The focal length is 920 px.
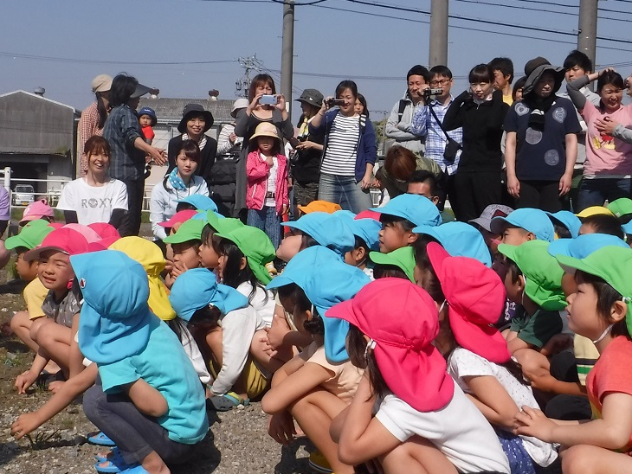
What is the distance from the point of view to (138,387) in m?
3.98

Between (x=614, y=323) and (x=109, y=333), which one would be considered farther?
(x=109, y=333)

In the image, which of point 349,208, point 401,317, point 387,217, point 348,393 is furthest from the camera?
point 349,208

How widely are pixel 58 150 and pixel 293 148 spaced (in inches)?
2331

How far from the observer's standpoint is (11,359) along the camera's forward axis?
6.19 meters

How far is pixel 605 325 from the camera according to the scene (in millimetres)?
3399

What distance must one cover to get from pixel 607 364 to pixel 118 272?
2.01 m

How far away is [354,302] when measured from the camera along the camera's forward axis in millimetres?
3298

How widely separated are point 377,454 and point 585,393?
157 centimetres

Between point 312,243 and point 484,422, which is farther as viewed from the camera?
point 312,243

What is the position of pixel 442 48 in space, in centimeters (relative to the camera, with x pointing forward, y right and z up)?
(942, 126, 189)

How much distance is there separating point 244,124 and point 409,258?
497 cm

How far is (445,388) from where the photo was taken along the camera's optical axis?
3259 mm

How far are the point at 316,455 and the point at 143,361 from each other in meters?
0.94

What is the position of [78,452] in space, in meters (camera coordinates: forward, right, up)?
(4.45, -1.17, -1.06)

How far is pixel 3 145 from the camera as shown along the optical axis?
2671 inches

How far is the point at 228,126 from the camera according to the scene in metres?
9.75

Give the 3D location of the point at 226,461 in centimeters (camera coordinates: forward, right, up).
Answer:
(447, -44, -110)

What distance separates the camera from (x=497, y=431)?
3.90 metres

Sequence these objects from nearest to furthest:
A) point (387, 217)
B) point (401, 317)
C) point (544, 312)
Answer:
point (401, 317) < point (544, 312) < point (387, 217)

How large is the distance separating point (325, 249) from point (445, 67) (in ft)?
16.5

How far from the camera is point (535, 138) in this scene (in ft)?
24.6

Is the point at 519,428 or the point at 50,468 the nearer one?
the point at 519,428
